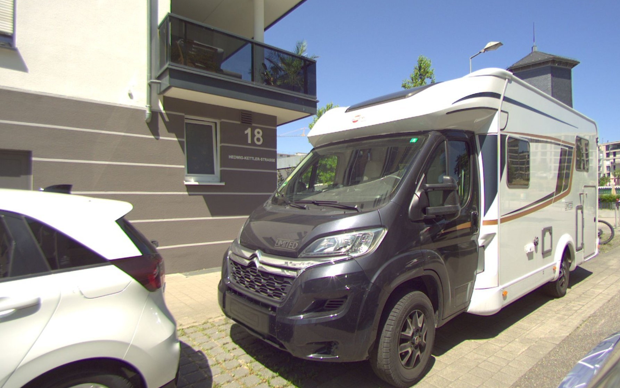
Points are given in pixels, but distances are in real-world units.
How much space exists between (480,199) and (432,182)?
0.91 meters

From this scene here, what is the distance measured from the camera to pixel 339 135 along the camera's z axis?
399 cm

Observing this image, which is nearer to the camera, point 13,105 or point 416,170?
point 416,170

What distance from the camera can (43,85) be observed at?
5.51 m

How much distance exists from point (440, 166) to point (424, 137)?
26.8 inches

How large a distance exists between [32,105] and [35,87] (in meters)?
0.29

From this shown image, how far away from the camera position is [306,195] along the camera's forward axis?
3.64 m

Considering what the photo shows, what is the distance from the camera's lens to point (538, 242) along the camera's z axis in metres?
4.20

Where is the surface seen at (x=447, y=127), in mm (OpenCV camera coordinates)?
(1335, -620, 3320)

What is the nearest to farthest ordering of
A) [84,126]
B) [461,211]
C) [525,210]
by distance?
[461,211], [525,210], [84,126]

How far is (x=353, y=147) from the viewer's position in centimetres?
391

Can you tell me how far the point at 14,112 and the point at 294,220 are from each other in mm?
5130

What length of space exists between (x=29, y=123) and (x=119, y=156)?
1.30 metres

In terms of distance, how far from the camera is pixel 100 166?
596 centimetres

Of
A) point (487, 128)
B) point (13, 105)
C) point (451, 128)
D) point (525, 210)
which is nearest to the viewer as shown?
point (451, 128)

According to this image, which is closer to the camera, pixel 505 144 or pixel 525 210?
pixel 505 144

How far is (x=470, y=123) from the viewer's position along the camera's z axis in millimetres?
3406

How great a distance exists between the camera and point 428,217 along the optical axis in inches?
113

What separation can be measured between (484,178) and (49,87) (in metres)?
6.47

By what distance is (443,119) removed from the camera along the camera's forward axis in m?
3.19

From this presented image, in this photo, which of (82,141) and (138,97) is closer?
(82,141)

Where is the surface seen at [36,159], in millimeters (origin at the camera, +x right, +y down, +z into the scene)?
(-4283, -523, 5430)

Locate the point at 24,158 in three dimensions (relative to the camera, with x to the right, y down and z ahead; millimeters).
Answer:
(-4436, -527, 5394)
